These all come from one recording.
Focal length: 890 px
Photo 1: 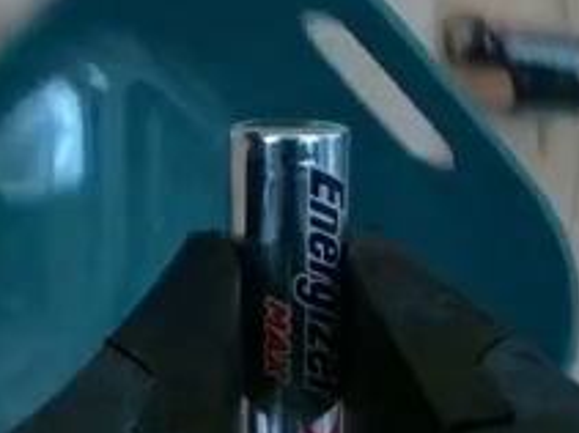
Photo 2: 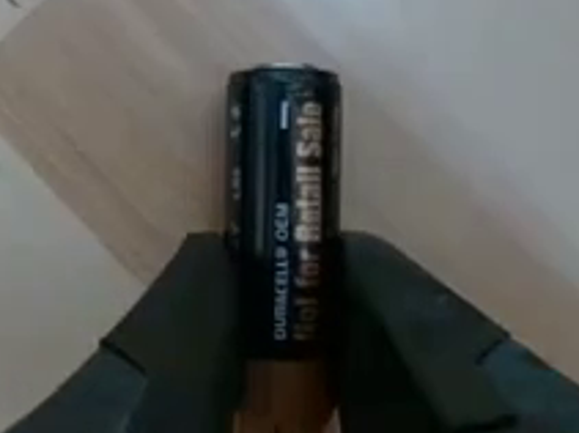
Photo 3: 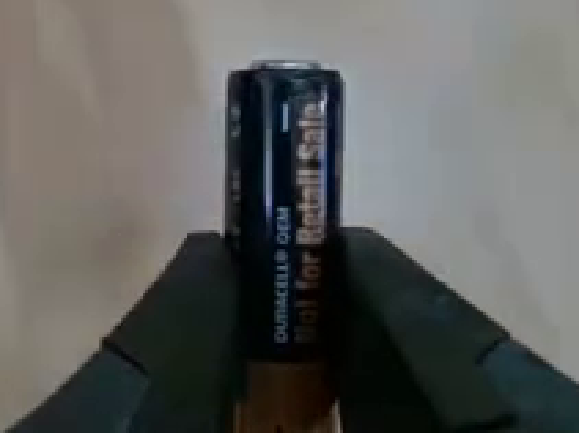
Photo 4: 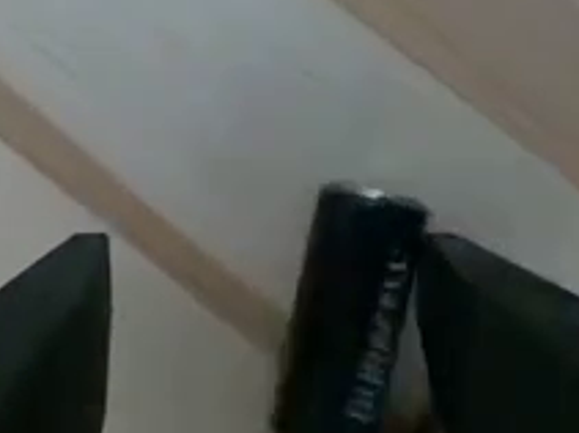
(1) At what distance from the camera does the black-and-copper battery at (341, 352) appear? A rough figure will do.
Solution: Seen from the camera, the black-and-copper battery at (341, 352) lies at a depth of 12 centimeters.
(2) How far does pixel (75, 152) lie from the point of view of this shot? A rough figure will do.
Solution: Pixel (75, 152) sits 13 centimeters from the camera.
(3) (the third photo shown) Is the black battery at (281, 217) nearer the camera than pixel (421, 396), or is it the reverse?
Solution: Of the black battery at (281, 217) and pixel (421, 396), the one in front from the camera's view is pixel (421, 396).
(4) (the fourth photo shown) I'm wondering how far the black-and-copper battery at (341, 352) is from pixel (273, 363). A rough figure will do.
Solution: The direct distance between pixel (273, 363) and the black-and-copper battery at (341, 352) works out to 2 centimeters.
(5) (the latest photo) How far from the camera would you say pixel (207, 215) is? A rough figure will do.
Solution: Pixel (207, 215) appears at a camera distance of 13 centimeters.
